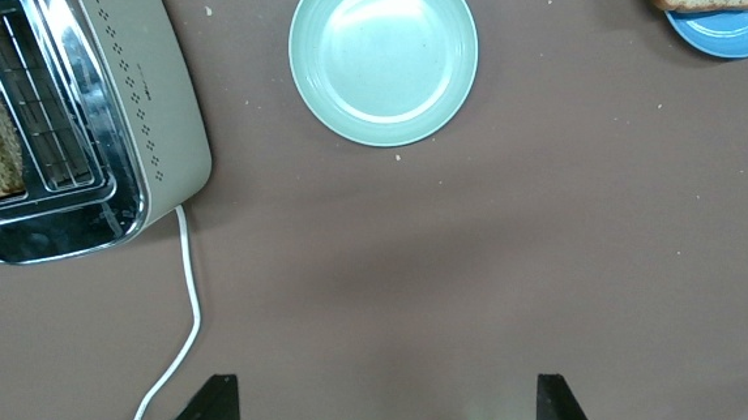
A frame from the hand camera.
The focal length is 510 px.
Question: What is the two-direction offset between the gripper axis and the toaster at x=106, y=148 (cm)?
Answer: To face the toaster head-on, the hand should translate 23.0 centimeters left and 7.7 centimeters up.

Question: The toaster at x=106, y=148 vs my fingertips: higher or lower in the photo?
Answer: The toaster at x=106, y=148 is higher in the photo.

